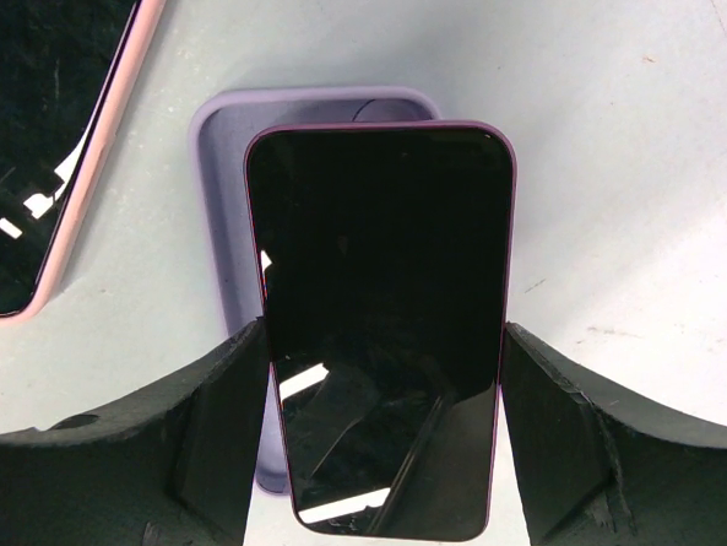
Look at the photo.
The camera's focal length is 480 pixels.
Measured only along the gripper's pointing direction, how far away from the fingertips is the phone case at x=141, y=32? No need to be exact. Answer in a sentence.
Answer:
In the pointing direction, the distance still to close between the jaws and the phone case at x=141, y=32 is 4 centimetres.
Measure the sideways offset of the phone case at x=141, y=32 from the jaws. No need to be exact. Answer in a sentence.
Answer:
With respect to the gripper tips, the lateral displacement of the phone case at x=141, y=32 is 6 centimetres to the left.
